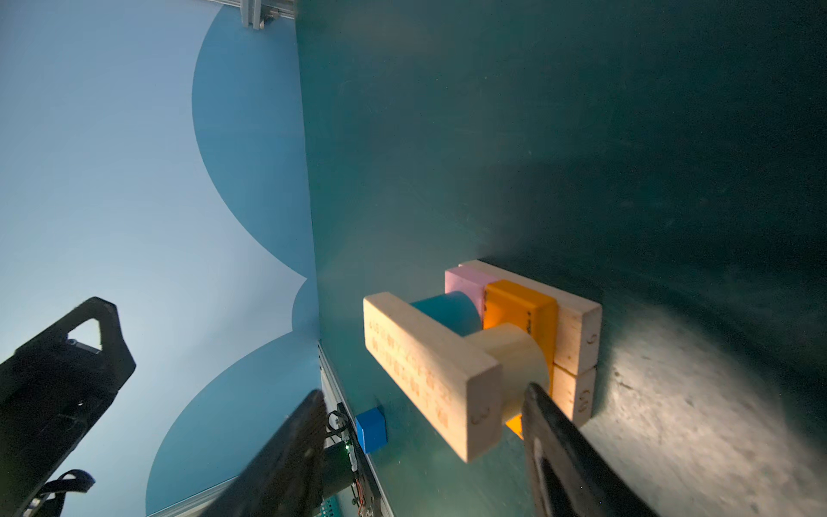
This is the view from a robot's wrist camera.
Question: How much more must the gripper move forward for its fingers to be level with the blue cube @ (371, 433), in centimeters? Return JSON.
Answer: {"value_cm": 15.2}

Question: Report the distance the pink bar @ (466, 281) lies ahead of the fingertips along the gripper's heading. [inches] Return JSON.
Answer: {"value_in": 2.2}

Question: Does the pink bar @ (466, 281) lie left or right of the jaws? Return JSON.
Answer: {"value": "right"}

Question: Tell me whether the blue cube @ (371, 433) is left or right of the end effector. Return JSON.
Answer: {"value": "left"}

